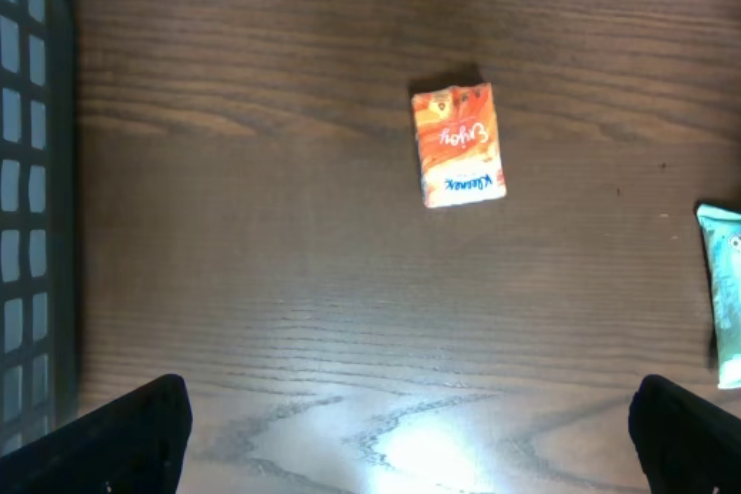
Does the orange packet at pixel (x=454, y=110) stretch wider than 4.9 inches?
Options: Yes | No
No
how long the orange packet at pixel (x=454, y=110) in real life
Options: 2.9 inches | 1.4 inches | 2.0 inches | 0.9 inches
2.9 inches
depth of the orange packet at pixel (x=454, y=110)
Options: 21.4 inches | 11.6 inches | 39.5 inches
11.6 inches
